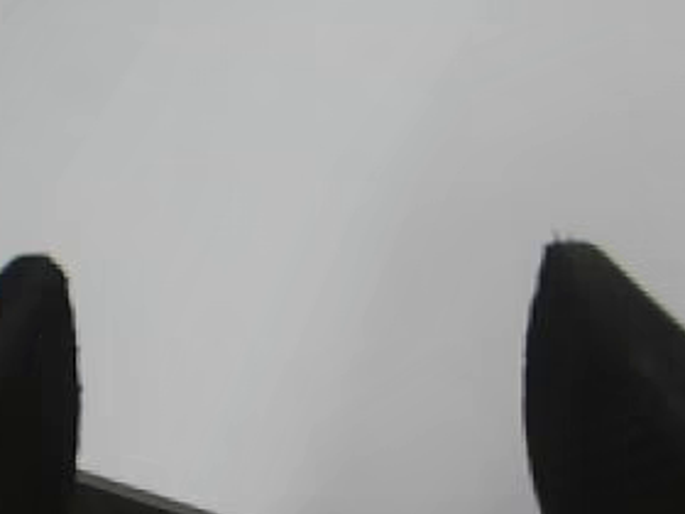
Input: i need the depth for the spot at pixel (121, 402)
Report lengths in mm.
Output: 330 millimeters
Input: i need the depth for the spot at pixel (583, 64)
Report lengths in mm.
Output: 378 millimeters
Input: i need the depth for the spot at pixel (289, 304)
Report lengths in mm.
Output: 343 millimeters
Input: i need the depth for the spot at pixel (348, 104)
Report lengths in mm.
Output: 370 millimeters
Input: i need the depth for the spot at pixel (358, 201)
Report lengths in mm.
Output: 356 millimeters
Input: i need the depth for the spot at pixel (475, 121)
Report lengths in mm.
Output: 369 millimeters
